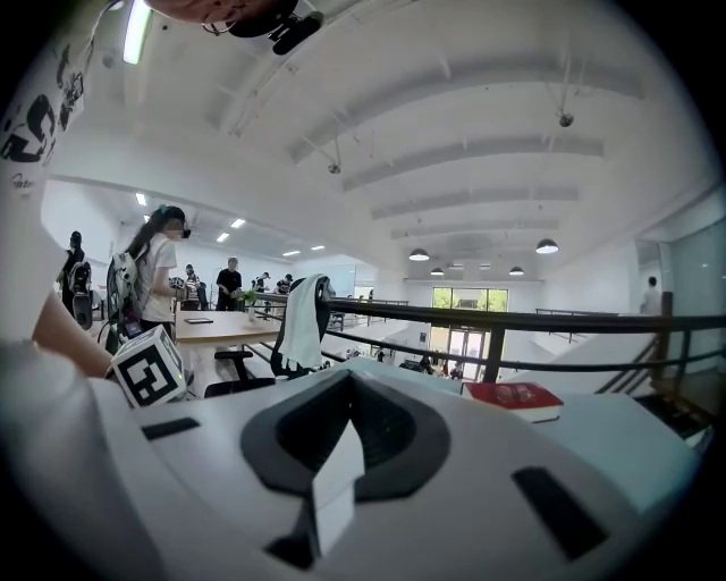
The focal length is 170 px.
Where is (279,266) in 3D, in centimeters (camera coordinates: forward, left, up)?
(558.9, 265.8, 78.3)

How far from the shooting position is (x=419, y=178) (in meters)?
3.351

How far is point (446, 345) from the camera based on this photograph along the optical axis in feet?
21.029

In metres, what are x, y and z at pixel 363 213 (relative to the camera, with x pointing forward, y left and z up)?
(4.762, -0.193, 2.187)

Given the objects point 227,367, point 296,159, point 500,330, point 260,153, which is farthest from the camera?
point 296,159

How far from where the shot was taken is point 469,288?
5.655 m

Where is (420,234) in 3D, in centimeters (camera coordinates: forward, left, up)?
(523.6, -205.3, 176.9)

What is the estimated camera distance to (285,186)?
9.394 ft

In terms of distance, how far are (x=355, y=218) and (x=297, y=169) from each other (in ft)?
6.640

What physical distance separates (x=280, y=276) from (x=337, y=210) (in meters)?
3.062

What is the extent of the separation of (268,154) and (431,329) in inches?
292.85

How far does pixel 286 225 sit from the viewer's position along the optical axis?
299.1cm

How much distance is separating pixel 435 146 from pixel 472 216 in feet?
8.384

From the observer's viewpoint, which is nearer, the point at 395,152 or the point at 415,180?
the point at 395,152

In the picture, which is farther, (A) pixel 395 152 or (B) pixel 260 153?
(A) pixel 395 152

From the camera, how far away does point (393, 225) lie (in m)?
5.392

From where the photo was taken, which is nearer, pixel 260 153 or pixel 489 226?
pixel 260 153

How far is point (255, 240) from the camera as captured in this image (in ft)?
16.293

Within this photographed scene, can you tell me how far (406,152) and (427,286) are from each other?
15.693 ft

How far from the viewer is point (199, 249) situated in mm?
4508

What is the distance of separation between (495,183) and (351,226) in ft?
12.069

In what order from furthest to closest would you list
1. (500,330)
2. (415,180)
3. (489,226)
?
1. (489,226)
2. (415,180)
3. (500,330)

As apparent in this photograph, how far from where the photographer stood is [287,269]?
223.96 inches
